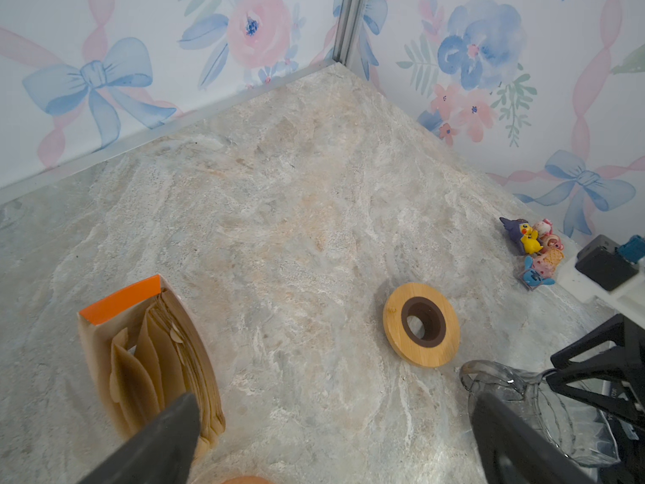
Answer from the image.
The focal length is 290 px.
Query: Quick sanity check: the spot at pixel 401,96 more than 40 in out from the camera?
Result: Nope.
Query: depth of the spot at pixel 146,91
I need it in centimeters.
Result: 44.4 cm.
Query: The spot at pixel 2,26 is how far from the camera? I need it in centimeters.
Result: 30.7 cm.
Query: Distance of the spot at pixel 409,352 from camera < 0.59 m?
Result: Yep.
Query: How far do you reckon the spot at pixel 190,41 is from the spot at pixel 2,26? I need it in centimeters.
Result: 20.2 cm.
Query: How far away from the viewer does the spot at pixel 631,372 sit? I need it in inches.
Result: 8.5 in.
